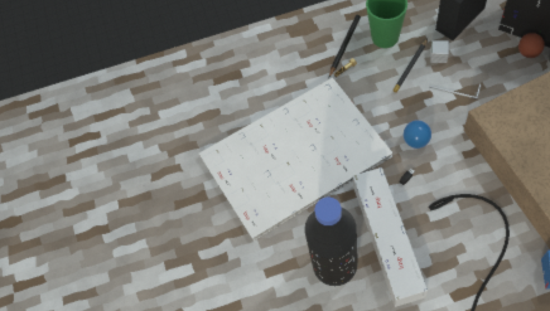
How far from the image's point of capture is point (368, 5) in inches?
40.12

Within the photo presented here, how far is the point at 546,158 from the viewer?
875mm

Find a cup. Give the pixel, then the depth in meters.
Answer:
[386, 9], 1.052 meters

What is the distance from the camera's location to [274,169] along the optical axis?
0.972 meters

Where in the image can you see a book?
[294, 158]

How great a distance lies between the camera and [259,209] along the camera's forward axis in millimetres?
944

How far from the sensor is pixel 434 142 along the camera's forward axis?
972mm
